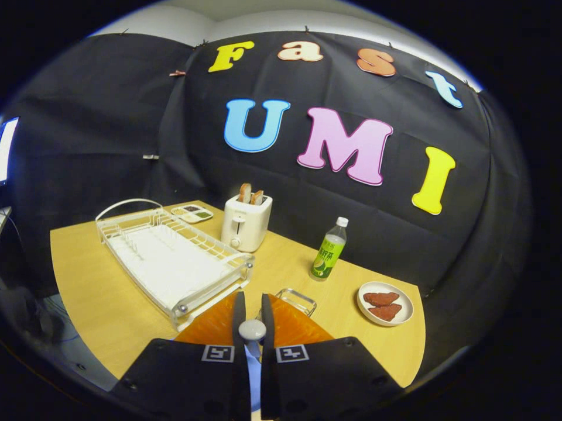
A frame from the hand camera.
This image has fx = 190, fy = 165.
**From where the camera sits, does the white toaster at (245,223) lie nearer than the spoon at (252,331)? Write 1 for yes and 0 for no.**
0

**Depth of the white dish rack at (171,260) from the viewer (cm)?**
41.4 centimetres.

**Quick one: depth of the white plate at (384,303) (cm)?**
40.9 centimetres.

